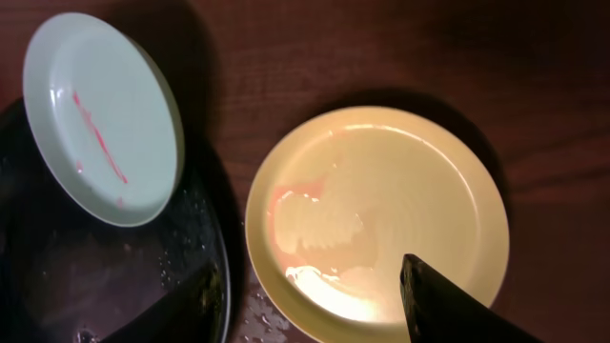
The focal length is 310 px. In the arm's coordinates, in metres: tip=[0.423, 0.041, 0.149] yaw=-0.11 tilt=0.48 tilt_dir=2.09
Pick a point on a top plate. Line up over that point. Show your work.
Top plate: at (105, 117)
Where the gripper would land: (359, 208)
Gap right in the image ≈ -0.235 m
Gap up in the image ≈ 0.074 m
Image right, in the arm's axes = (cos(yaw), sin(yaw)) = (cos(-0.11), sin(-0.11)) = (0.994, -0.110)
Image up, in the arm's axes = (-sin(yaw), cos(yaw)) = (0.110, 0.994)
Move = gap right × image right + gap up × image up = -0.235 × (0.994, -0.110) + 0.074 × (0.110, 0.994) = (-0.225, 0.099) m
New position = tip + move = (0.423, 0.041) + (-0.225, 0.099) = (0.198, 0.140) m
Length of the move = √((-0.225)² + 0.099²) = 0.246 m
Lined up already (within 0.02 m)? 0.246 ≥ 0.02, so no
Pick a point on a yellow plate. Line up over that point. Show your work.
Yellow plate: at (374, 191)
Where the gripper would land: (359, 208)
Gap right in the image ≈ 0.012 m
Gap up in the image ≈ 0.013 m
Image right, in the arm's axes = (cos(yaw), sin(yaw)) = (cos(-0.11), sin(-0.11)) = (0.994, -0.110)
Image up, in the arm's axes = (-sin(yaw), cos(yaw)) = (0.110, 0.994)
Move = gap right × image right + gap up × image up = 0.012 × (0.994, -0.110) + 0.013 × (0.110, 0.994) = (0.013, 0.012) m
New position = tip + move = (0.423, 0.041) + (0.013, 0.012) = (0.436, 0.053) m
Length of the move = √(0.013² + 0.012²) = 0.018 m
Lined up already (within 0.02 m)? 0.018 < 0.02, so yes
